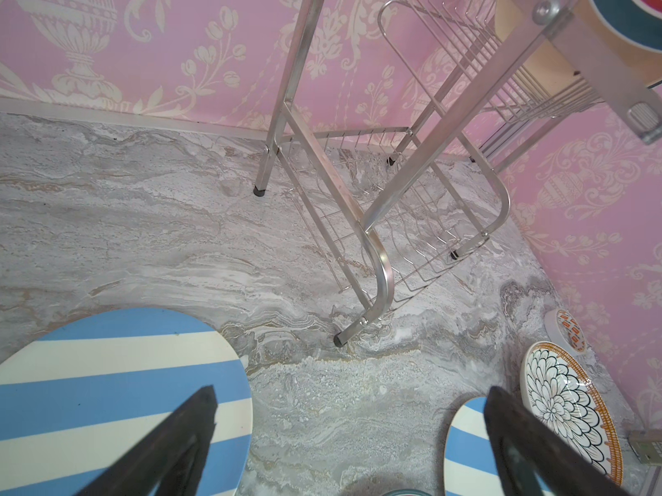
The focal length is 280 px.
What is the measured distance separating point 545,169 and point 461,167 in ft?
0.695

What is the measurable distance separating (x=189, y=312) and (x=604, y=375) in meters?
0.806

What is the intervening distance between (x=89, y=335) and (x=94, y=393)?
0.154ft

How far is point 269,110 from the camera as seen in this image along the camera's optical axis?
47.4 cm

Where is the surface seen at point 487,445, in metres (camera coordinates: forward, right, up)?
(0.371, 0.215, -0.253)

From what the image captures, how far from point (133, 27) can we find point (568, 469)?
1.573 feet

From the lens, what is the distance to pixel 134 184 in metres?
0.348

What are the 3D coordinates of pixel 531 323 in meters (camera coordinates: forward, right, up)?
(0.543, 0.410, -0.144)

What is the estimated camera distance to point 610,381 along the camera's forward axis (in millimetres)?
560

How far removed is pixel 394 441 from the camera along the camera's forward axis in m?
0.328

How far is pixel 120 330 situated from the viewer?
0.273 meters

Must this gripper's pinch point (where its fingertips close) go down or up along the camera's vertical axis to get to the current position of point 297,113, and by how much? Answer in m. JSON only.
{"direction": "up", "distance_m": 0.181}

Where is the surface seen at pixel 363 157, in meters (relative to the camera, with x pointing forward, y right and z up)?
(0.565, 0.067, 0.174)

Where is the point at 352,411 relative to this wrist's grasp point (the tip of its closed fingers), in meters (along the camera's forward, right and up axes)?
(0.231, 0.020, -0.127)

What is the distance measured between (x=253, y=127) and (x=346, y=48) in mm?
193

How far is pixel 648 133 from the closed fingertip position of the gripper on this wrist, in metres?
0.167

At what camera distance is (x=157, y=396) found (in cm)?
26.3

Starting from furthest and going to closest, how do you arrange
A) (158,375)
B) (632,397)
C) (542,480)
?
1. (632,397)
2. (158,375)
3. (542,480)

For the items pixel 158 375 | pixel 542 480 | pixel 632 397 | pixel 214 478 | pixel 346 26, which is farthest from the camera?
pixel 632 397

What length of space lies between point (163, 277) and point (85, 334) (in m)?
0.076

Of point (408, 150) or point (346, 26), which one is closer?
point (346, 26)

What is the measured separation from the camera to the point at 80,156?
1.109 feet

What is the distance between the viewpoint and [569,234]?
0.659m

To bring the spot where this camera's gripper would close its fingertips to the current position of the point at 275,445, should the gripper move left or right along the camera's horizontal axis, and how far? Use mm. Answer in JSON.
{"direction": "left", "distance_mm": 59}

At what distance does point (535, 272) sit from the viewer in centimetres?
64.3

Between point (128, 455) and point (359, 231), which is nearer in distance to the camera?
point (128, 455)
